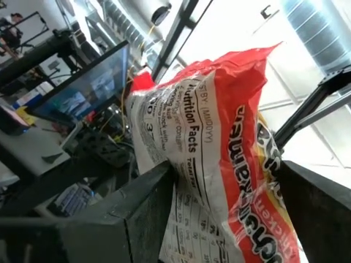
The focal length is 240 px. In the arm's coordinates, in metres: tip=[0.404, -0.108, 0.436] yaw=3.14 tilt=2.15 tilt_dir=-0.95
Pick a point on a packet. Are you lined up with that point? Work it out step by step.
Packet: at (211, 139)
Spot straight below the gripper: (199, 206)
Error right in the image ≈ -0.011 m (measured parallel to the ground, though from here the point appears right of the landing spot)
Error up in the image ≈ -0.022 m (measured parallel to the ground, though from here the point appears above the landing spot)
Image right, in the arm's axes = (cos(yaw), sin(yaw)) = (cos(3.14), sin(3.14)) = (-1.000, 0.002)
Image up, in the arm's axes = (-sin(yaw), cos(yaw)) = (-0.002, -1.000)
Move = error right × image right + error up × image up = -0.011 × (-1.000, 0.002) + (-0.022) × (-0.002, -1.000) = (0.011, 0.022) m
Target = tip + move = (0.404, -0.108) + (0.011, 0.022) = (0.415, -0.086) m
Distance to move = √(0.011² + 0.022²) = 0.025 m
Lined up (within 0.02 m)? 0.025 ≥ 0.02, so no
